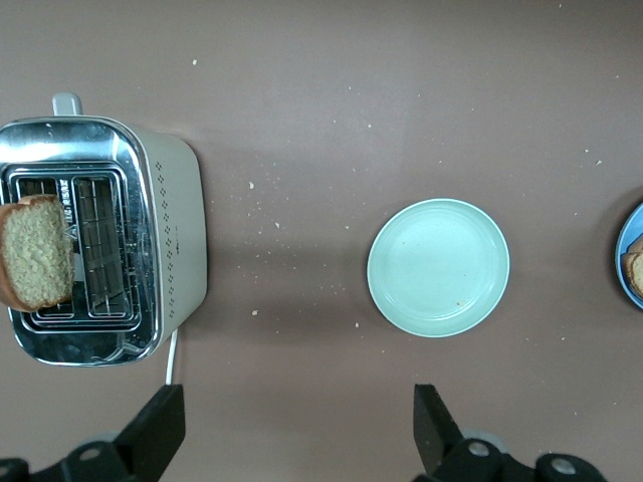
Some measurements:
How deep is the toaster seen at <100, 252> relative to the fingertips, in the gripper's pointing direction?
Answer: 23.0cm in the pointing direction.
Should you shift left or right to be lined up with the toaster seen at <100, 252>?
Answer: Left, I think.
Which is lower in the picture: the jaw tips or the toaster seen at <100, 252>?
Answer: The jaw tips are lower in the picture.
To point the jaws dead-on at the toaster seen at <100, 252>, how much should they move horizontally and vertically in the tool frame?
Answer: Shift 21.6cm left and 3.5cm up.
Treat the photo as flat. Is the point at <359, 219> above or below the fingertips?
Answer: The point at <359, 219> appears above the fingertips in the photo.
